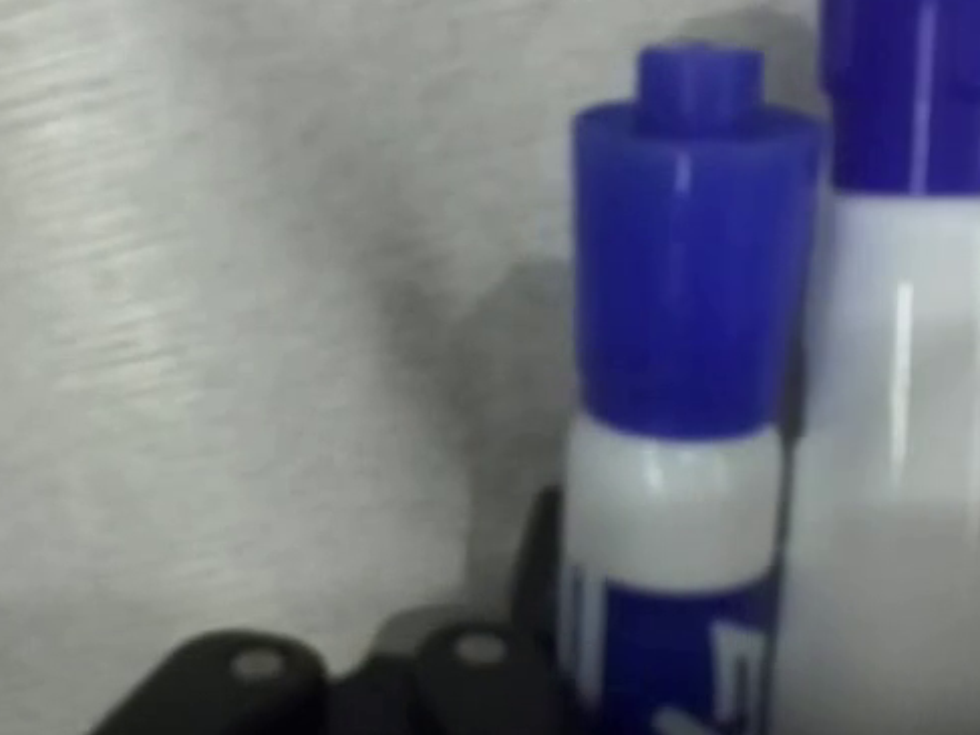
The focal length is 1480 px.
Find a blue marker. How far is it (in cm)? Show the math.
Position in the image: (691, 160)
Endpoints: (567, 454), (781, 476)
Size in the image = √((781 - 567)² + (476 - 454)²) = 215 px
True size ≈ 1.8 cm
Distance = focal length × true size / size in the image = 1480 × 1.8 / 215 = 12.4 cm
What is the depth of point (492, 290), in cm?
16.7
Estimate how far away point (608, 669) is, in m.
0.132
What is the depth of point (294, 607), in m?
0.178
